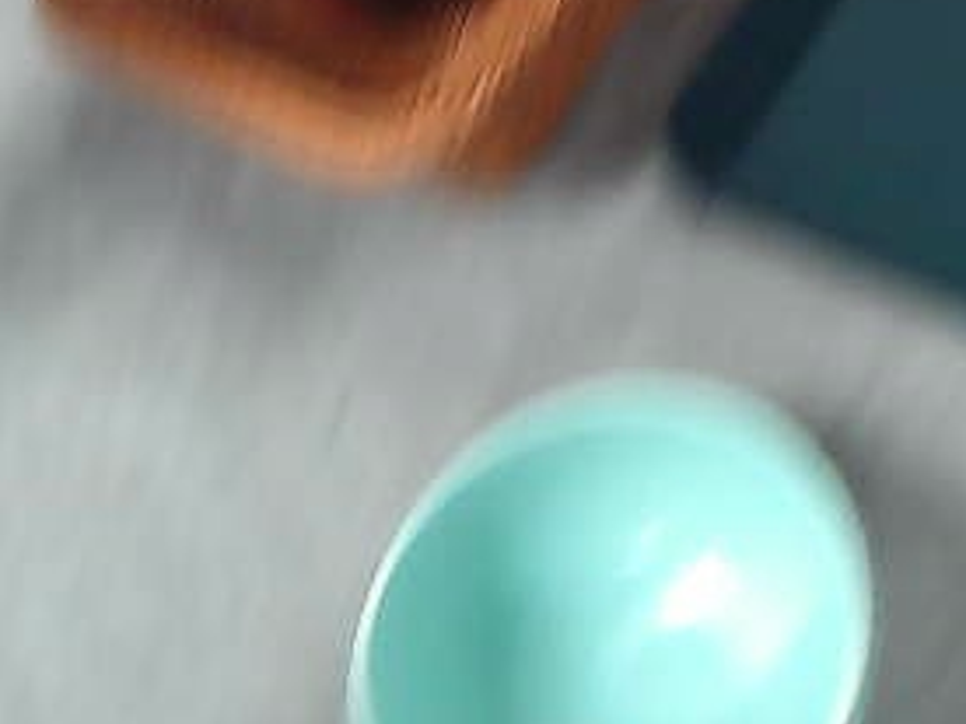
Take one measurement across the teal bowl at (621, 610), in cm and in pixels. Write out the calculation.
Actual span ≈ 12.1 cm
Edges: (352, 669), (870, 617)
Span in pixels = √((870 - 352)² + (669 - 617)²) = 521 px
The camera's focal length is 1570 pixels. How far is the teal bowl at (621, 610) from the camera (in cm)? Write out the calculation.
Depth = focal length × actual span / span in pixels = 1570 × 12.1 / 521 = 36.5 cm
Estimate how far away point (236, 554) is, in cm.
45.3
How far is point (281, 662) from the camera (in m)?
0.432
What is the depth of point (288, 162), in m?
0.509
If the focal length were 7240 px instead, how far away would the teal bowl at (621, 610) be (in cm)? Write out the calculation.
Depth = focal length × actual span / span in pixels = 7240 × 12.1 / 521 = 168.1 cm
